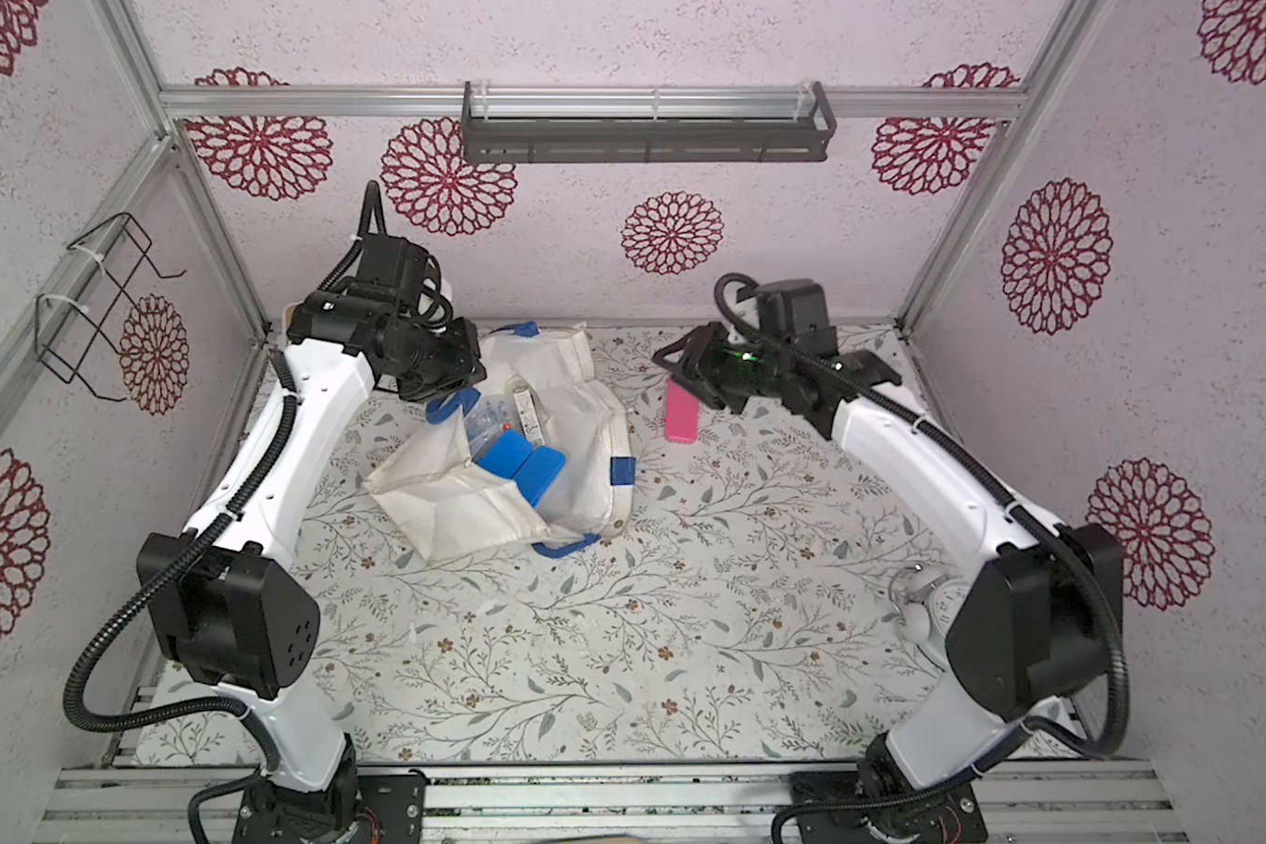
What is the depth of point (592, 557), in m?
0.958
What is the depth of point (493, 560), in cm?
95.5
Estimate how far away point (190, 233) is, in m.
1.076
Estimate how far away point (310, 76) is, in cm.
93.1
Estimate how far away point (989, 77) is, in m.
0.945
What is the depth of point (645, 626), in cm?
89.4
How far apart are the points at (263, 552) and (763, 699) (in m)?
0.646
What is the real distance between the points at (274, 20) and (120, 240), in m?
0.337
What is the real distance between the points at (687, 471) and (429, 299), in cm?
51.3
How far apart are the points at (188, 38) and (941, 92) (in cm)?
101.5
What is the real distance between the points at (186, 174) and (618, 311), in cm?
73.1
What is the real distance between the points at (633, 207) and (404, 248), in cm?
56.5
